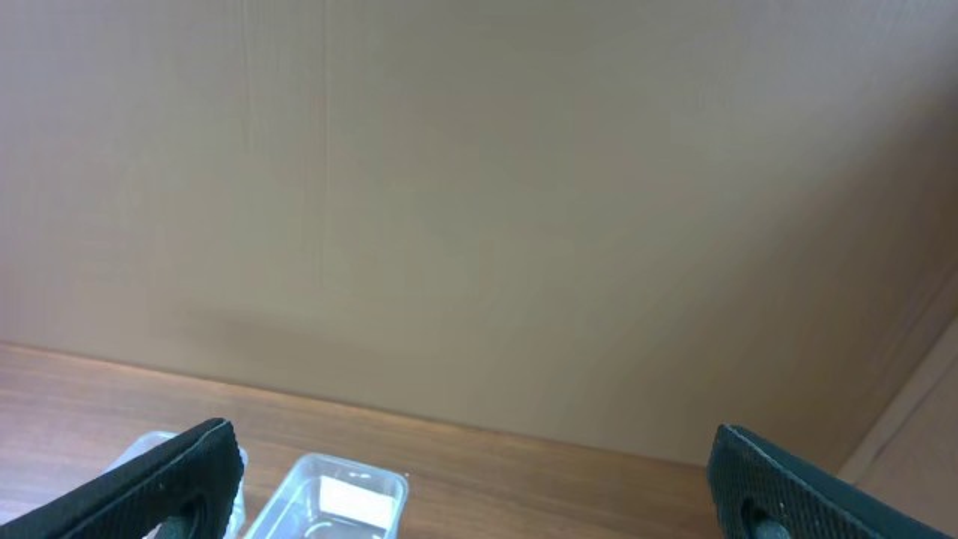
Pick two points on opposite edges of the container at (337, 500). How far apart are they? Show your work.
Physical span ≈ 14.1 cm
Edges: (273, 496), (406, 496)
Span in pixels = 406 - 273 = 133 px
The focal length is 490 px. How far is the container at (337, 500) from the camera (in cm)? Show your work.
Distance from the camera = focal length * physical span / span in pixels = 490 * 14.1 / 133 = 51.9 cm
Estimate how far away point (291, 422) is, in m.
0.707
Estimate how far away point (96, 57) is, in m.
0.561
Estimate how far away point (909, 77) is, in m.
0.454
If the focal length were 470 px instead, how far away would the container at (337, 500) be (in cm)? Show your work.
Distance from the camera = focal length * physical span / span in pixels = 470 * 14.1 / 133 = 49.8 cm
